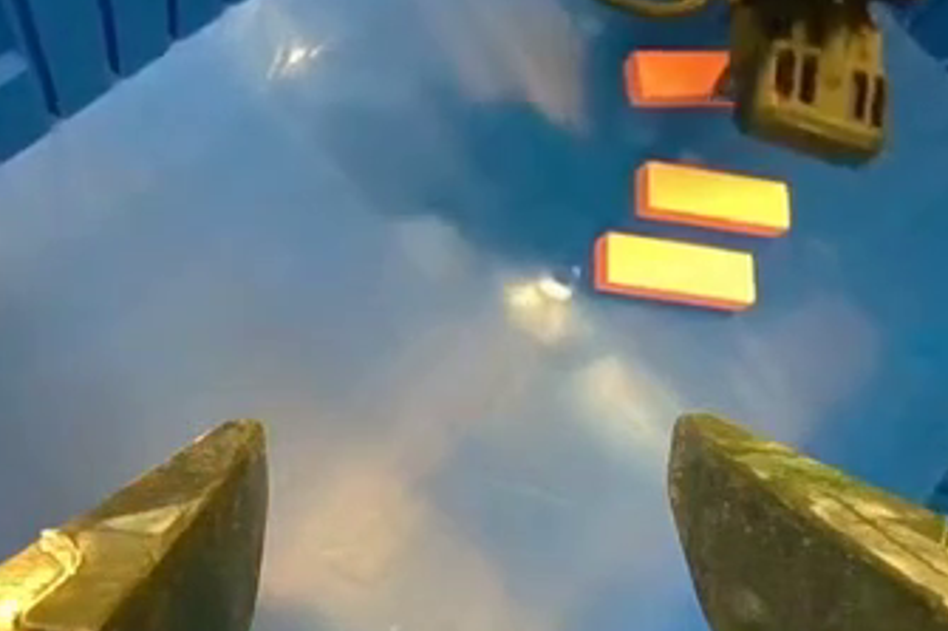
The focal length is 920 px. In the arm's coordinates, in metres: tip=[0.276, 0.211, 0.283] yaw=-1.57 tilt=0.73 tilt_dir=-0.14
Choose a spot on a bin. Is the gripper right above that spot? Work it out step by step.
Bin: at (66, 128)
Where the gripper would land: (356, 591)
Gap right in the image: about -0.110 m
Gap up in the image: about 0.160 m
Image right, in the arm's axes = (cos(yaw), sin(yaw)) = (cos(-1.57), sin(-1.57)) = (0.001, -1.000)
Image up, in the arm's axes = (-sin(yaw), cos(yaw)) = (1.000, 0.001)
Move = gap right * image right + gap up * image up = -0.110 * (0.001, -1.000) + 0.160 * (1.000, 0.001) = (0.160, 0.110) m
Goal = tip + move = (0.276, 0.211) + (0.160, 0.110) = (0.436, 0.321) m
Length of the move = sqrt(0.160^2 + 0.110^2) = 0.194 m
Lined up (within 0.02 m)? 0.194 >= 0.02, so no
